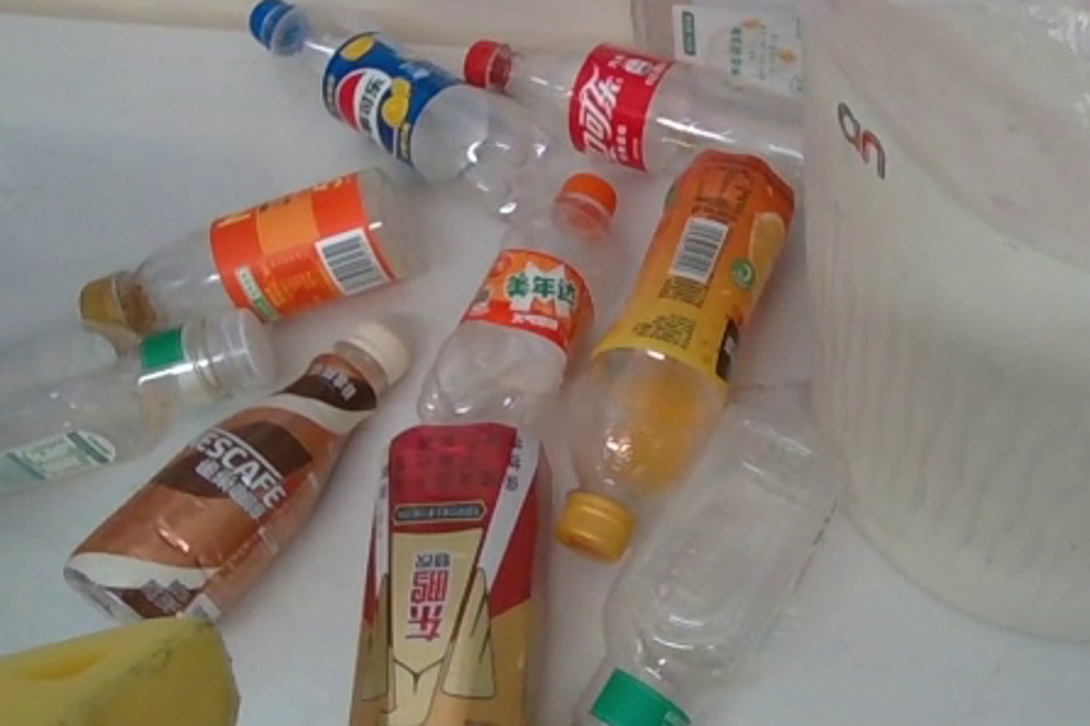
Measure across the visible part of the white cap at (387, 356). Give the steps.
Real size ≈ 3.2 cm
Edge pixels: (358, 325), (403, 373)
Size in pixels = √((403 − 358)² + (373 − 325)²) = 66 px
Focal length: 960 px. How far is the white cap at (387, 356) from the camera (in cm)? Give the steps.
Distance = focal length × real size ÷ size in pixels = 960 × 3.2 ÷ 66 = 46.5 cm
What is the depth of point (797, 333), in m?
0.479
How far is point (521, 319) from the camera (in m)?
0.427
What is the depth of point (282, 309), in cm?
47.4
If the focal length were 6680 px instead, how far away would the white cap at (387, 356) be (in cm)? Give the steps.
Distance = focal length × real size ÷ size in pixels = 6680 × 3.2 ÷ 66 = 323.9 cm
